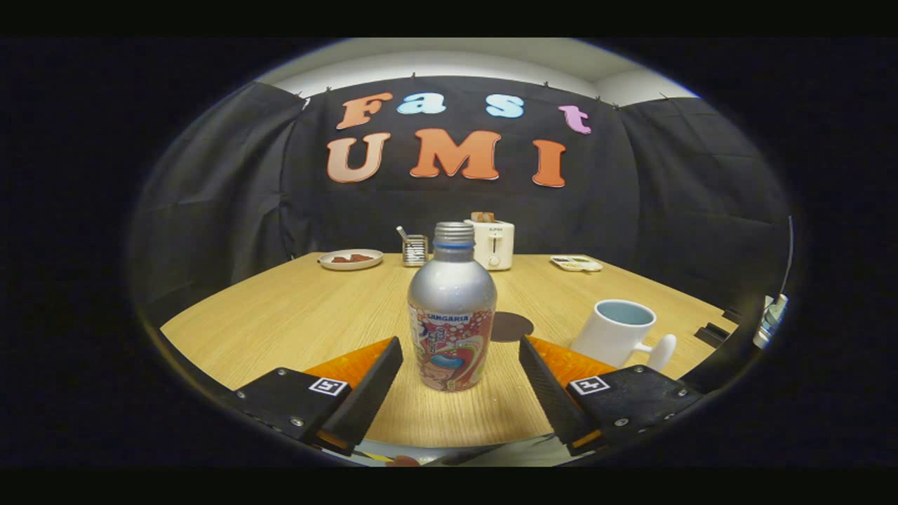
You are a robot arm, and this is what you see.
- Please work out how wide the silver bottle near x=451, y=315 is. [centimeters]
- 6.5 cm
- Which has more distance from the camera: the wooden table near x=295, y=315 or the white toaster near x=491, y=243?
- The white toaster
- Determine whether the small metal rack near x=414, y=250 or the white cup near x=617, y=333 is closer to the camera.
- The white cup
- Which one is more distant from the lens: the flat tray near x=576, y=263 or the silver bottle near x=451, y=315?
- The flat tray
